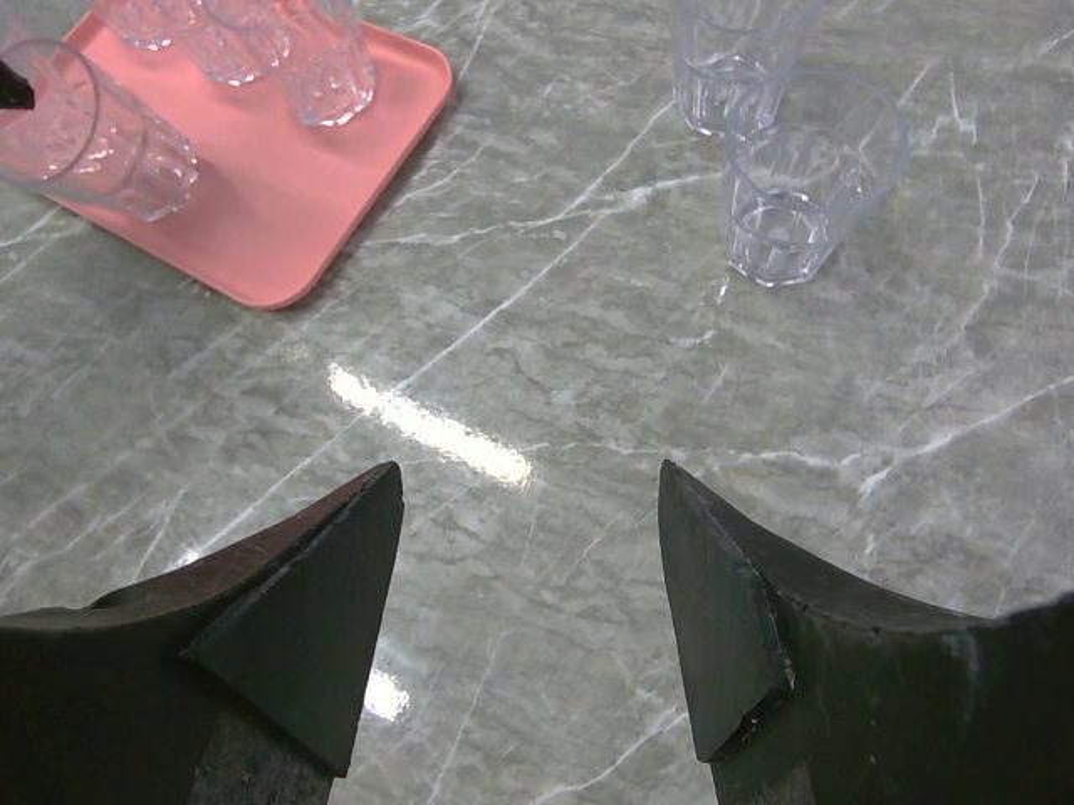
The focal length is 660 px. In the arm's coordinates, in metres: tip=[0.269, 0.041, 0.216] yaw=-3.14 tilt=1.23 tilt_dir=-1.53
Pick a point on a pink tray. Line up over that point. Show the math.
Pink tray: pixel (286, 188)
Where the gripper would land: (589, 570)
Gap right in the image: about -0.201 m
Gap up in the image: about 0.250 m
Image right, in the arm's axes = (cos(yaw), sin(yaw)) = (cos(-3.14), sin(-3.14)) = (-1.000, -0.002)
Image up, in the arm's axes = (-sin(yaw), cos(yaw)) = (0.002, -1.000)
Move = gap right * image right + gap up * image up = -0.201 * (-1.000, -0.002) + 0.250 * (0.002, -1.000) = (0.202, -0.250) m
Goal = tip + move = (0.269, 0.041) + (0.202, -0.250) = (0.471, -0.209) m
Length of the move = sqrt(0.202^2 + (-0.250)^2) = 0.321 m
Already lined up (within 0.02 m)? 0.321 >= 0.02, so no
